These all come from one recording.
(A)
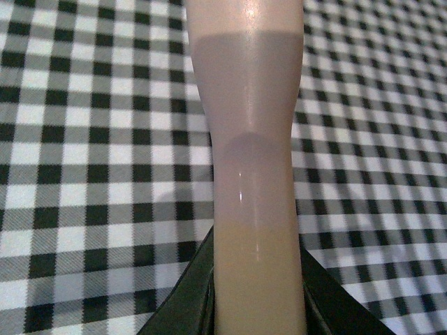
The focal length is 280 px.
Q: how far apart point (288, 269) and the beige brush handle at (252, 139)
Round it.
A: Somewhere around 0.04 m.
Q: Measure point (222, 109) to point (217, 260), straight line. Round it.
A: Just about 0.04 m.
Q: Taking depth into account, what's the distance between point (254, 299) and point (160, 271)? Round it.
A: Just about 0.10 m.
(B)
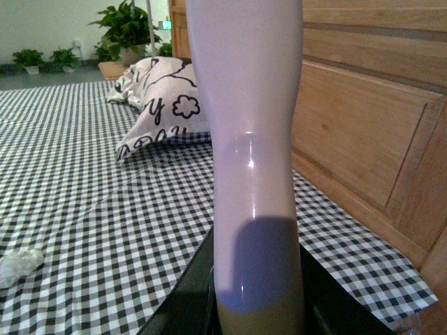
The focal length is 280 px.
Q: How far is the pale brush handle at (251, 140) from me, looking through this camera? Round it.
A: Somewhere near 0.08 m.
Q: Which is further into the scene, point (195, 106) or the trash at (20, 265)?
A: Point (195, 106), I'd say.
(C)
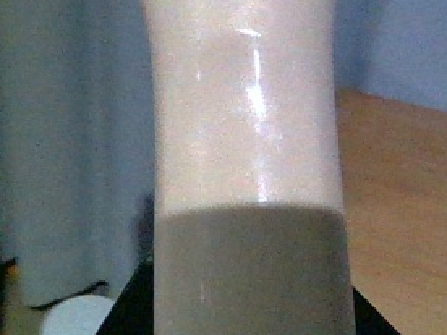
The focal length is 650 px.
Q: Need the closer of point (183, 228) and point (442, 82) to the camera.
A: Closer: point (183, 228)
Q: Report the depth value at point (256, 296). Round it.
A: Maybe 0.07 m.
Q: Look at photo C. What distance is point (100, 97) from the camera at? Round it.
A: Somewhere near 0.80 m.
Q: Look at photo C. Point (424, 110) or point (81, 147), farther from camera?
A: It's point (81, 147).
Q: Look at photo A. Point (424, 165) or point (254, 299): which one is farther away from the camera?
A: My answer is point (424, 165).
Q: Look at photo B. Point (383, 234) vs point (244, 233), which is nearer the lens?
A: That would be point (244, 233).
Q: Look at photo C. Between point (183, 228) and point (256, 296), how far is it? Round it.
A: Just about 0.01 m.
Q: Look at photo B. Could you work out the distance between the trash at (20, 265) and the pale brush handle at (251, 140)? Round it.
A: Best guess: 0.45 m.
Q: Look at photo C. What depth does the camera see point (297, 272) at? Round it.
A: 0.07 m.
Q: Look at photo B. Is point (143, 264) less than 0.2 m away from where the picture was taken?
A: no
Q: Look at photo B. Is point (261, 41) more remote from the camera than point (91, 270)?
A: no
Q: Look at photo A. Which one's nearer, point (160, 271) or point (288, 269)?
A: Should be point (288, 269).
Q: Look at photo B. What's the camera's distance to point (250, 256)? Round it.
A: Somewhere near 0.07 m.
